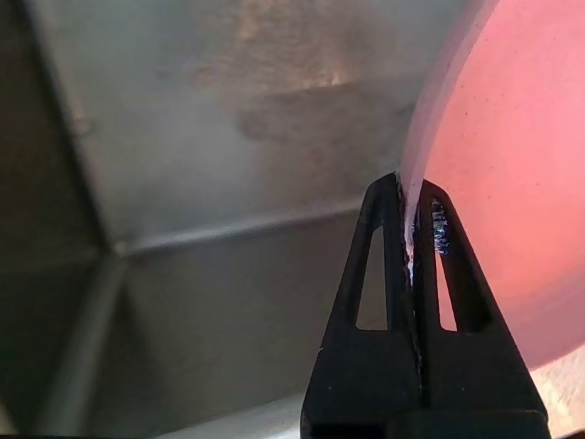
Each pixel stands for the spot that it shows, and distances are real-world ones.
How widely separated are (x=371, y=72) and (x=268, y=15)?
0.281 feet

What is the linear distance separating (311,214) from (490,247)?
0.239 metres

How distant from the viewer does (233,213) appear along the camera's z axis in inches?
15.67

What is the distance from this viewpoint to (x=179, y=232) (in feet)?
1.306

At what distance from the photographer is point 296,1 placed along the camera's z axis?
322mm

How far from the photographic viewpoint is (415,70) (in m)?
0.355

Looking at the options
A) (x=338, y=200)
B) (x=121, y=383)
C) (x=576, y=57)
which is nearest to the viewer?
(x=576, y=57)

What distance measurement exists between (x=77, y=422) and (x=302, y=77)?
0.262 meters

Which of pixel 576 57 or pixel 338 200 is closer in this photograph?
pixel 576 57

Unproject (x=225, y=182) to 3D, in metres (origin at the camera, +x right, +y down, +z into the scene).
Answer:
(-0.053, -0.030, 0.388)

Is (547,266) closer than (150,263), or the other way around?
(547,266)

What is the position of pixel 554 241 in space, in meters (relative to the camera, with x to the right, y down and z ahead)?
(0.115, 0.010, 0.190)

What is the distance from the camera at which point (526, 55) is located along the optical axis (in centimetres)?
14.3

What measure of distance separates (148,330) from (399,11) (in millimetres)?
287

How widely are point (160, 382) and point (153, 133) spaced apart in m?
0.187

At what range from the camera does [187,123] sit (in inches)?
14.68

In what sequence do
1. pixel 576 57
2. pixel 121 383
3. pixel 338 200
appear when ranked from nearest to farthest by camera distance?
pixel 576 57, pixel 121 383, pixel 338 200

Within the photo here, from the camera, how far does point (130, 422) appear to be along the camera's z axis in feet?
0.879

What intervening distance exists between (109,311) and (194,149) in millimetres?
134

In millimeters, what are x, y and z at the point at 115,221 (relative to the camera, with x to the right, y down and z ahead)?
(-137, 1, 388)

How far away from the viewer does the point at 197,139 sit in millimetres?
376

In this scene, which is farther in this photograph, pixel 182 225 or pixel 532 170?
pixel 182 225

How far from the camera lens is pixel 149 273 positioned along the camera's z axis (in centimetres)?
37.6
